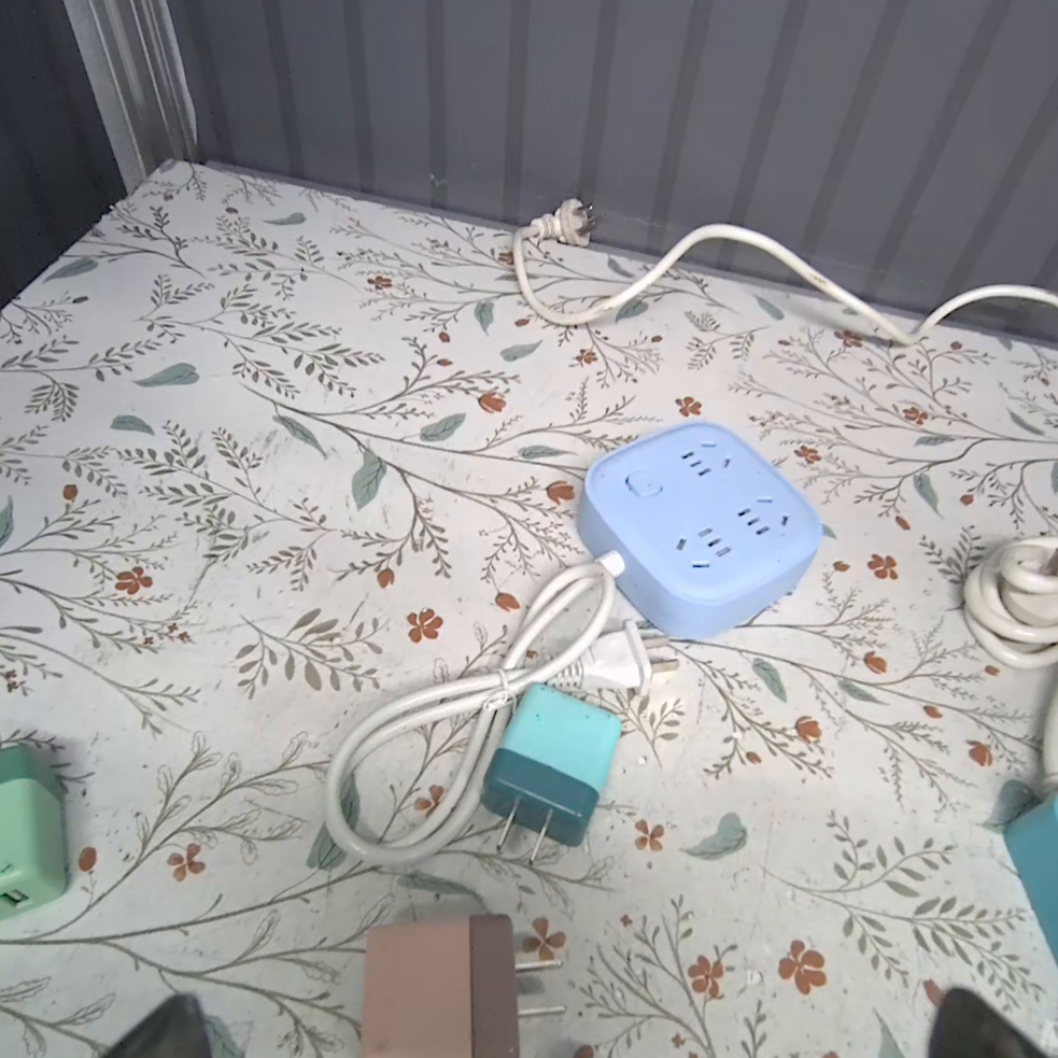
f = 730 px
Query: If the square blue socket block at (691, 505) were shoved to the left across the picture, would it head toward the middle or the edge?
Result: the middle
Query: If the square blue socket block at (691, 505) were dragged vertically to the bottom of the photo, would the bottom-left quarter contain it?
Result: no
